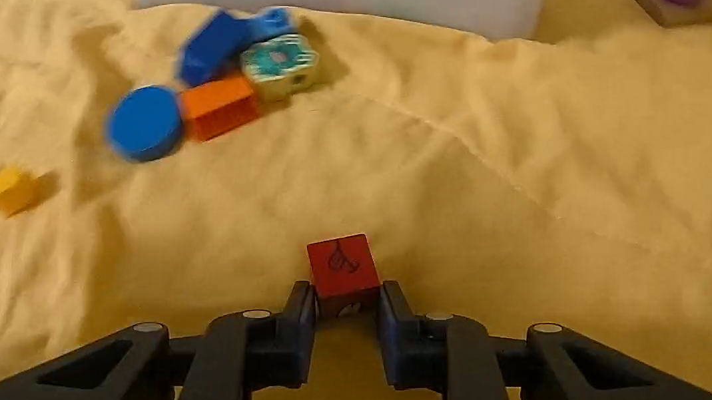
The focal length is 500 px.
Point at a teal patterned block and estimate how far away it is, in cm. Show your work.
Location: (281, 64)
Endpoints: (249, 84), (313, 48)
Size in pixels = sqrt((313 - 249)^2 + (84 - 48)^2) = 73 px
Physical size: about 3.3 cm
Depth = focal length * physical size / size in pixels = 500 * 3.3 / 73 = 22.6 cm
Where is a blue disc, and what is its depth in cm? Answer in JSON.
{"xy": [144, 124], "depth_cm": 20.6}
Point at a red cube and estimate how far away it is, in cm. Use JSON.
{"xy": [342, 271], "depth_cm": 13.4}
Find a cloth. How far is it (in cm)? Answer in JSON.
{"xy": [583, 164], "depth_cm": 18.1}
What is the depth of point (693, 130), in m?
0.184
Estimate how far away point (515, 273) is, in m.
0.159
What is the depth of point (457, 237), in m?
0.169
